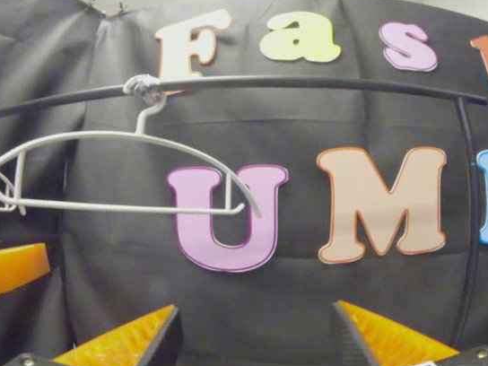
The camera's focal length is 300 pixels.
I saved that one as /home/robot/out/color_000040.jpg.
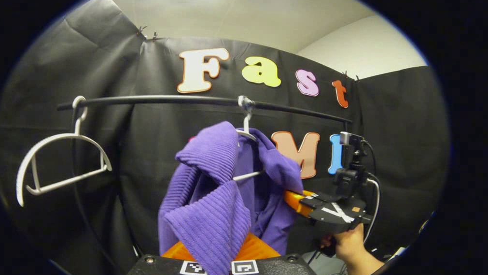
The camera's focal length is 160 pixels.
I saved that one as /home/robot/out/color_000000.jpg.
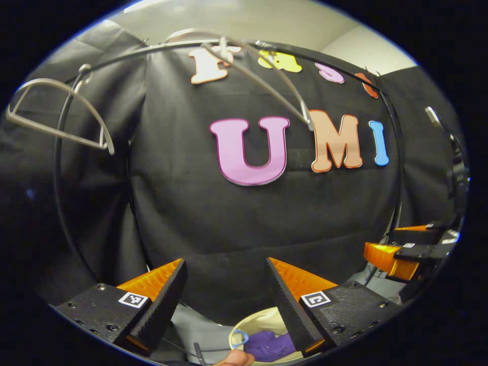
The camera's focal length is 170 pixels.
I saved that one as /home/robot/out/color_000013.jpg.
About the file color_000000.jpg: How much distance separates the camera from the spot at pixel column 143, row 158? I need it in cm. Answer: 55.3
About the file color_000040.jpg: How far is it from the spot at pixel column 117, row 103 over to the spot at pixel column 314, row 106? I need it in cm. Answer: 56.7
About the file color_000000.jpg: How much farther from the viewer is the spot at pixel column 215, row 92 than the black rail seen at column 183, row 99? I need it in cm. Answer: 43.5
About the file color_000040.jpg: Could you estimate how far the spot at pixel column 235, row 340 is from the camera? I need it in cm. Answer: 62.1
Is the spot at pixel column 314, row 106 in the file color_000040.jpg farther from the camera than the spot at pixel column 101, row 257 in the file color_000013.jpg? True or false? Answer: True
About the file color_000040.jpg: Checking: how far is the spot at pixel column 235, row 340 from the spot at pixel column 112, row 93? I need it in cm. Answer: 66.7
